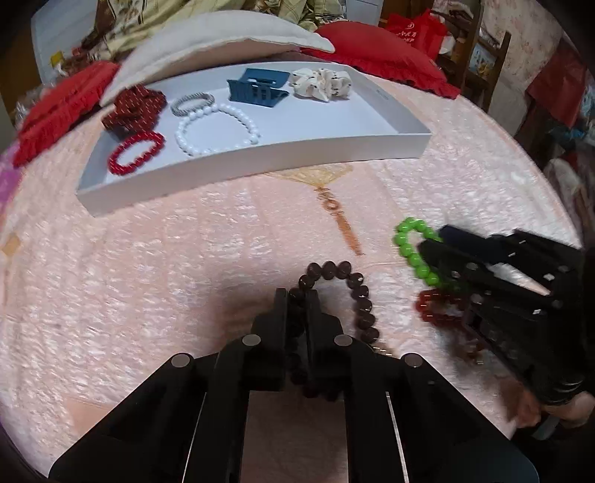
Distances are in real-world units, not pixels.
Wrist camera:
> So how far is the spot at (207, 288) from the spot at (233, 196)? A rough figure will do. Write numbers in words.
seven centimetres
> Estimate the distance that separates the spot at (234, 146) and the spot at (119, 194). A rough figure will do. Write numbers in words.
eleven centimetres
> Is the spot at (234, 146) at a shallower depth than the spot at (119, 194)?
no
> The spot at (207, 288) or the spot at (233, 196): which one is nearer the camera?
the spot at (207, 288)
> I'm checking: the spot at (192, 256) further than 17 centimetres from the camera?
no
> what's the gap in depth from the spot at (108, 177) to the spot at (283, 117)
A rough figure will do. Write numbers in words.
six centimetres
